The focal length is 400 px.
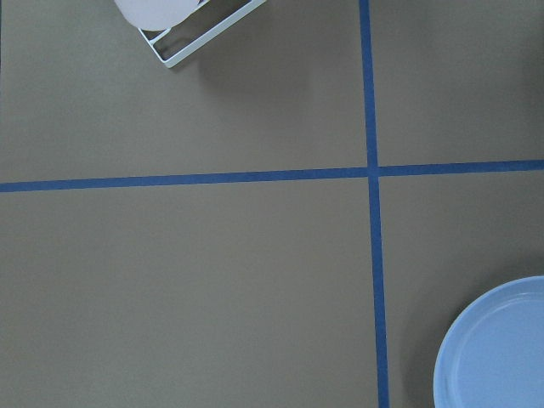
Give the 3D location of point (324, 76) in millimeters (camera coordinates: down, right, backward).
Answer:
(-131, 52, -398)

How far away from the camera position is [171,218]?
40.6 centimetres

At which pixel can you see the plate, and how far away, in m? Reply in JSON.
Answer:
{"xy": [501, 348], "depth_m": 0.366}

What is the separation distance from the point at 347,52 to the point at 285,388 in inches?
13.33

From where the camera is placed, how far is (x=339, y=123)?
0.394m

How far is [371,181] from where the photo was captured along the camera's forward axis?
387 millimetres

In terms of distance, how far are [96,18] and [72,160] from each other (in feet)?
0.514

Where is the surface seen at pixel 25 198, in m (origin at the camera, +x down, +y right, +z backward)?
(-0.008, -0.266, -0.424)

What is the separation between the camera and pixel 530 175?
0.373 metres

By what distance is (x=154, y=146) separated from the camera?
1.353 feet

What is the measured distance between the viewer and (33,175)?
42.4 cm

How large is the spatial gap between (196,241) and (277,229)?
83 mm

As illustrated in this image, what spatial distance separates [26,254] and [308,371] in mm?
318

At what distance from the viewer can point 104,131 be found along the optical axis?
419mm

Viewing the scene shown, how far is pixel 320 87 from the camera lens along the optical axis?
39.8 centimetres

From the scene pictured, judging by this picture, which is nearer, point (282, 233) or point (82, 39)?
point (282, 233)

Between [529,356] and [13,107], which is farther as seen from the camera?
[13,107]
